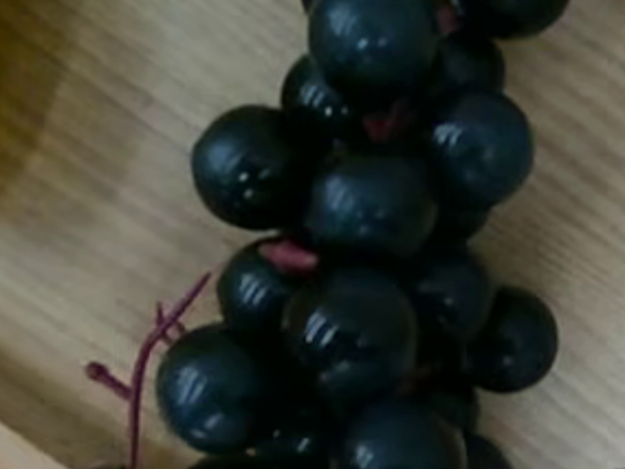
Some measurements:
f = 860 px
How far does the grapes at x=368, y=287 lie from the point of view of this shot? Roughly 0.128 metres from the viewpoint.
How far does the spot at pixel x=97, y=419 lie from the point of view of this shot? Roughly 0.196 metres from the viewpoint.
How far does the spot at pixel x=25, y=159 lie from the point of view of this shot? Roughly 0.190 metres from the viewpoint.
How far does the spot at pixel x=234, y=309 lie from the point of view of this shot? Roughly 0.144 metres from the viewpoint.
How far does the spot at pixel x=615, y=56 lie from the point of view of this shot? Roughly 0.158 metres from the viewpoint.
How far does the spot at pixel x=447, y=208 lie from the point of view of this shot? Roughly 0.139 metres from the viewpoint.
